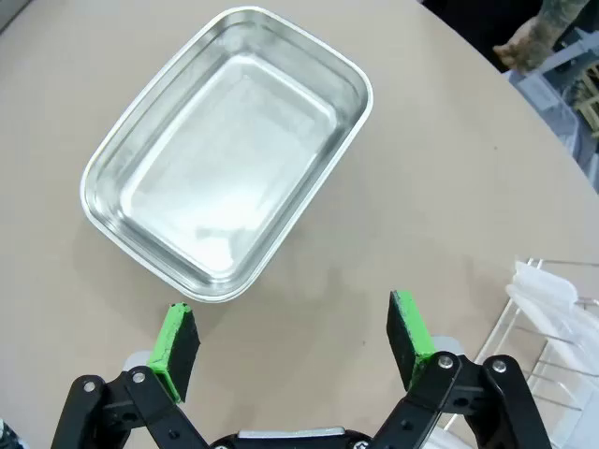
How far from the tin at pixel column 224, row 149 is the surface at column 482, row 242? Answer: 0.24 metres
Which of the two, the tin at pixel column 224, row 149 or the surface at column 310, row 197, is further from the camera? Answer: The tin at pixel column 224, row 149
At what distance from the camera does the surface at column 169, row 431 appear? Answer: 0.07 metres
